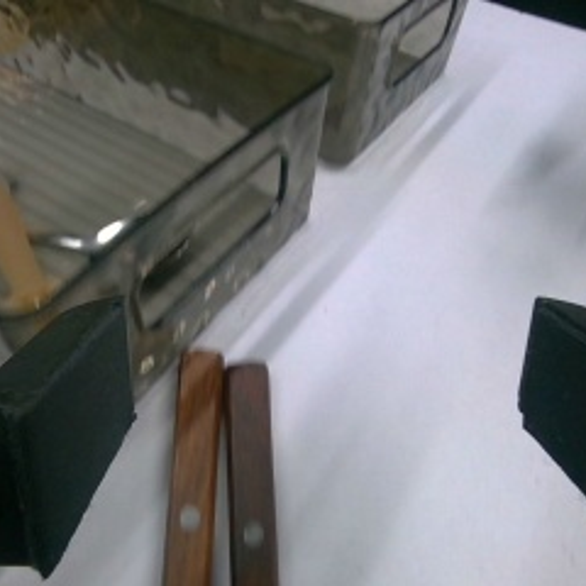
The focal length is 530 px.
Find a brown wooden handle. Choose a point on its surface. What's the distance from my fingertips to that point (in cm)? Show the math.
Where the fingertips would meet: at (323, 328), depth ≈ 11.4 cm
Brown wooden handle: at (201, 382), depth ≈ 18.8 cm
Ahead = object depth - fingertip depth = 18.8 - 11.4 = 7.4 cm
Right of the fingertips ≈ -3.7 cm
Down from the fingertips ≈ 2.4 cm
Total distance = sqrt(ahead^2 + right^2 + down^2) = sqrt(7.4^2 + (-3.7)^2 + 2.4^2) = 8.6 cm
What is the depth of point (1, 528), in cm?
6.8
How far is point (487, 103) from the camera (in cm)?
34.2
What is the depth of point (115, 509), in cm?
17.0
